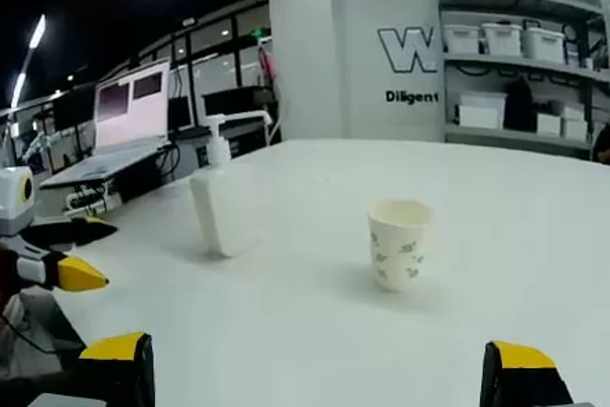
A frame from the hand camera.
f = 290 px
> If this photo were mirrored left-to-right, would the white pump bottle located at (226, 200) appear on the left or right of the cup?
right
> Reading the objects left to right like words in a sentence, does the white pump bottle located at (226, 200) come after or before the cup?
before
